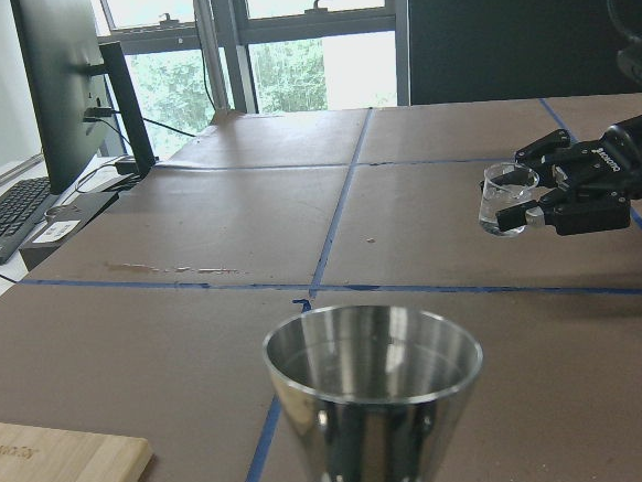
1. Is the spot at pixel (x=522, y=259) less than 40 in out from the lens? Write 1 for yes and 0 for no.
1
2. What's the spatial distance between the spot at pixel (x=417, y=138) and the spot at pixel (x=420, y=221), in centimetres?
37.1 cm.
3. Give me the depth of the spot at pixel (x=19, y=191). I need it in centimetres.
124.3 cm.
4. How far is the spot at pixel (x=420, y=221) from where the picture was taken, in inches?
28.4 in.
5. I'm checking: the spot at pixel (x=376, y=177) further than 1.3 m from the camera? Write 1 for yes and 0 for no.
0
